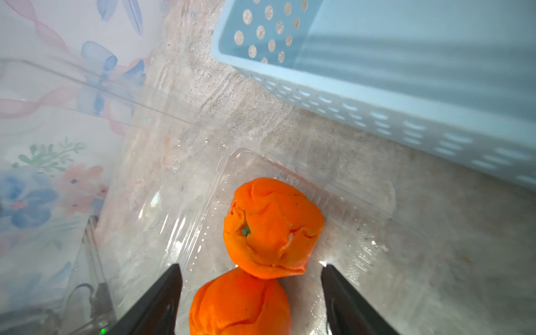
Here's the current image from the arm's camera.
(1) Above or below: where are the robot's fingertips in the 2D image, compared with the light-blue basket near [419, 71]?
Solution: Below
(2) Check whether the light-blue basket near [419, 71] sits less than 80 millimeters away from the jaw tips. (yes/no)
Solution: No
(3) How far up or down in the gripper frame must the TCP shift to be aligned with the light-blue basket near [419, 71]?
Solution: Up by 86 millimeters
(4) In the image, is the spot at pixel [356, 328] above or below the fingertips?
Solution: Below
